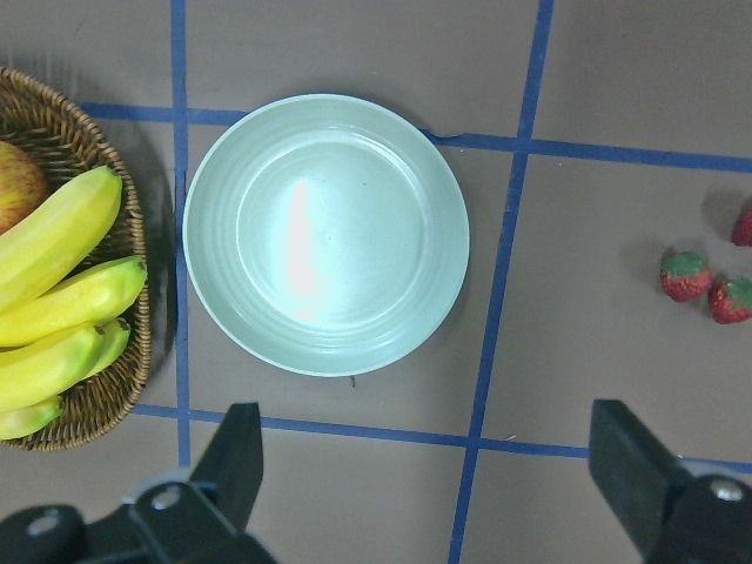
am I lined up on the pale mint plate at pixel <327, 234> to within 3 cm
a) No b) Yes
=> a)
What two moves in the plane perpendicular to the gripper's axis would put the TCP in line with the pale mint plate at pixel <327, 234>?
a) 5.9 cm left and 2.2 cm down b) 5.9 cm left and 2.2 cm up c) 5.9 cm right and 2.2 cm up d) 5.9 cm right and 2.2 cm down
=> b)
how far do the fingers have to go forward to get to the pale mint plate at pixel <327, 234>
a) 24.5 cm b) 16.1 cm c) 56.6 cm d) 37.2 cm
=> a)
